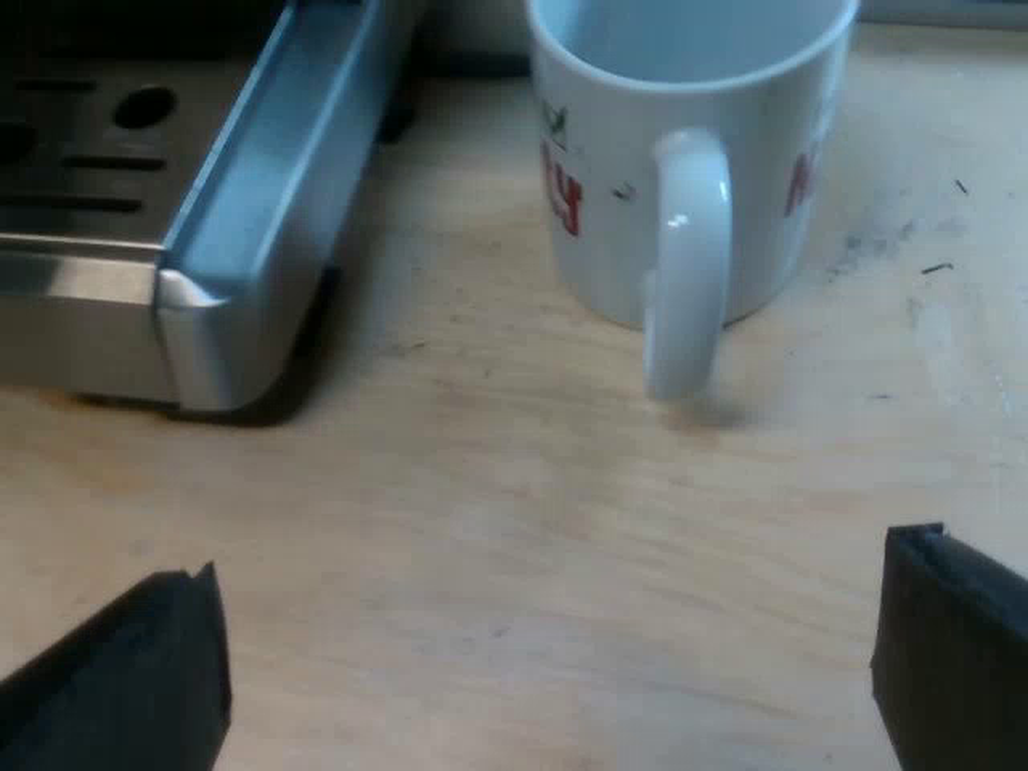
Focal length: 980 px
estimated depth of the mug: 22.6 cm
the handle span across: 1.6 cm
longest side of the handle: 6.6 cm
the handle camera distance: 22.5 cm
